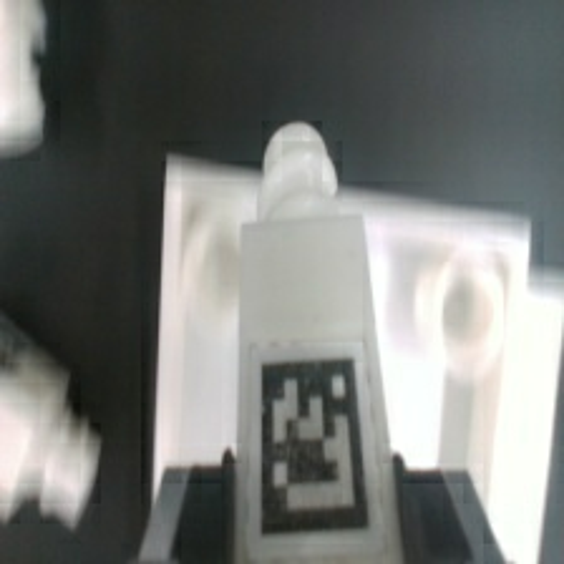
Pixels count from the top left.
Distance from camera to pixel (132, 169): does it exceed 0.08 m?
yep
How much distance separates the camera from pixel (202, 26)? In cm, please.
It's 19.6 cm away.
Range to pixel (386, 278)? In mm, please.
It's about 205 mm away.
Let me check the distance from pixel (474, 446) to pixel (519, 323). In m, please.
About 0.048 m.
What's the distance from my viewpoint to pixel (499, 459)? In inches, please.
That's 7.6 in.
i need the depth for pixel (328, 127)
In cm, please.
About 20.0 cm from the camera.
